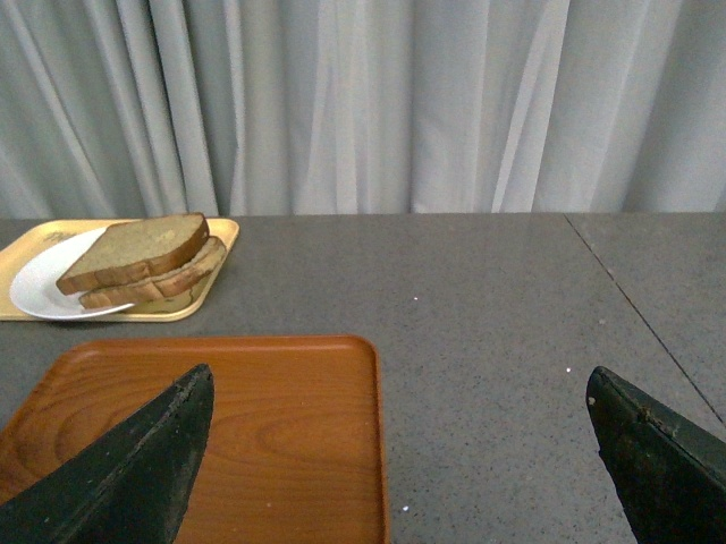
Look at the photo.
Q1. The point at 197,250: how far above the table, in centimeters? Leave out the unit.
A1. 6.2

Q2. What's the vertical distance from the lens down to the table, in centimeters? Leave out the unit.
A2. 30.8

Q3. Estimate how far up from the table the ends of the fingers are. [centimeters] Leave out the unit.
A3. 23.3

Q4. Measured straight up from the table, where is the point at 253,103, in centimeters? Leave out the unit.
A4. 16.7

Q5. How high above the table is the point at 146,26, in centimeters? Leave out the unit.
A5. 26.1

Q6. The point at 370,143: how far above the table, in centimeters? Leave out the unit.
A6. 11.2

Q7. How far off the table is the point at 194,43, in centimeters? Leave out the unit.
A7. 24.0

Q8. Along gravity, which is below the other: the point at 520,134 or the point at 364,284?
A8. point at 364,284

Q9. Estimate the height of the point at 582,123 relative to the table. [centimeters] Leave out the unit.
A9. 14.4

